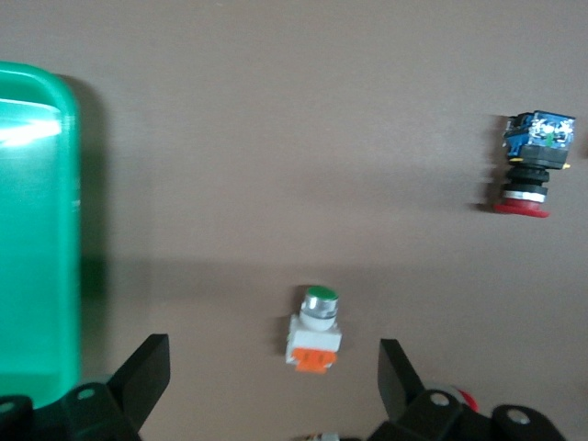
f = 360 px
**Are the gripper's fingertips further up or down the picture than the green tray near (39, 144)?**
down

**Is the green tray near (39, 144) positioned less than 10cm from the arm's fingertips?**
no

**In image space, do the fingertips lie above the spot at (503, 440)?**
yes

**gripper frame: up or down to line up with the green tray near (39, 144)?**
up

